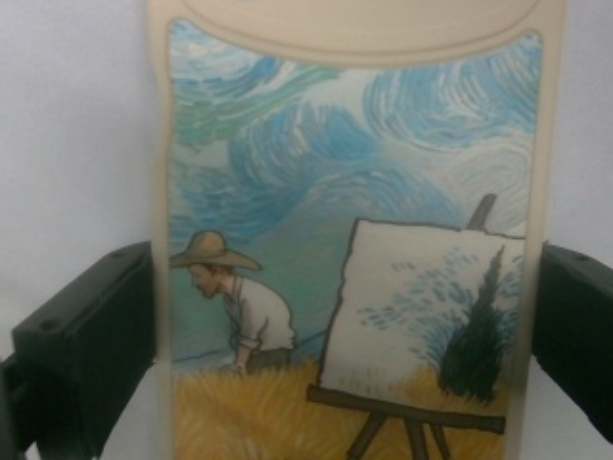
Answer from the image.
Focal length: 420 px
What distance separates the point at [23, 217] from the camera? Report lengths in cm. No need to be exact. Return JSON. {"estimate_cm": 10}
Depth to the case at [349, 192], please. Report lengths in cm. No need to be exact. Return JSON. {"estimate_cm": 8}
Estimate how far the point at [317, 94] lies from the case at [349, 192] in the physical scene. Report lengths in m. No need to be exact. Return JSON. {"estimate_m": 0.02}
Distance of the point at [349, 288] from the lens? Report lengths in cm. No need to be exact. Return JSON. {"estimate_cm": 8}
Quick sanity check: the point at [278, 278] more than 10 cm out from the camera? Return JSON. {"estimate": false}
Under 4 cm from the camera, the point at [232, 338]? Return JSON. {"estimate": false}
